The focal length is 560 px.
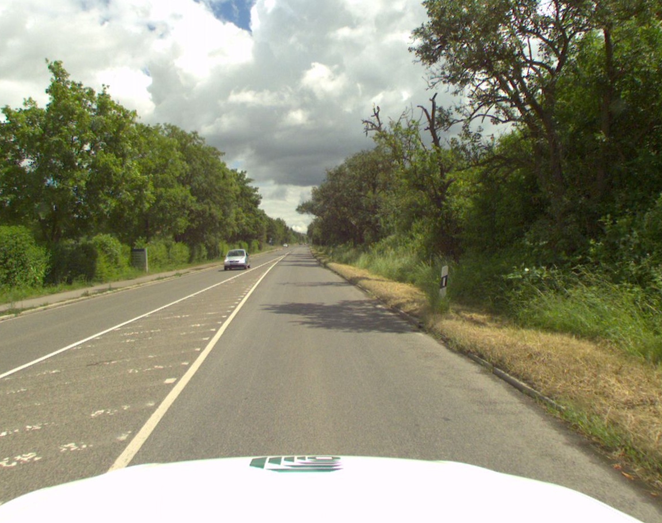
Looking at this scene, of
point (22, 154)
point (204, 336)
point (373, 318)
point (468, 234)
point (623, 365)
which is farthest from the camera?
point (22, 154)

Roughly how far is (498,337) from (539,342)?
0.57 m

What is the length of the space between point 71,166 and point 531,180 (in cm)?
1972

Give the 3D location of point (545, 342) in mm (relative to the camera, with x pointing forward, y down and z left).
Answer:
(8113, 1113, -2964)

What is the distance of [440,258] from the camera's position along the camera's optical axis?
73.7 feet

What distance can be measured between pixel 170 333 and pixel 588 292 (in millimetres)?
6956

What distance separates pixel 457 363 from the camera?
24.3 ft

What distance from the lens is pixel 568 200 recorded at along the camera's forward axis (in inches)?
572

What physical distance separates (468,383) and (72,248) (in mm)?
27135

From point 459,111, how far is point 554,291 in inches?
206

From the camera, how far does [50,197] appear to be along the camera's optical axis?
23619 millimetres

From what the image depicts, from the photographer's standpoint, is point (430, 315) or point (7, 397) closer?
point (7, 397)

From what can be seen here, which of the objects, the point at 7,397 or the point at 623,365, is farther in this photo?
the point at 623,365

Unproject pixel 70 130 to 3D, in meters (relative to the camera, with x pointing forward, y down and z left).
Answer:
(23.65, -5.71, 11.60)

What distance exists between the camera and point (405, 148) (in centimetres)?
2247

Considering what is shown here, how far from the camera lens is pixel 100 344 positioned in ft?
28.7

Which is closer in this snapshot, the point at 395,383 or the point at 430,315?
the point at 395,383

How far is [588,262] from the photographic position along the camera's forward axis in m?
12.0

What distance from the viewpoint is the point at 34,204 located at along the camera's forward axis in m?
23.7

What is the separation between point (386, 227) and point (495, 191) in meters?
25.9

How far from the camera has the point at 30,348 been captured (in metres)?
8.90

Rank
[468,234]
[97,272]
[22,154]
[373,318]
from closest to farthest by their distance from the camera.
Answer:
[373,318] < [468,234] < [22,154] < [97,272]

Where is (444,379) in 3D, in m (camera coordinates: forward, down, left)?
(6.54, 1.33, -1.27)
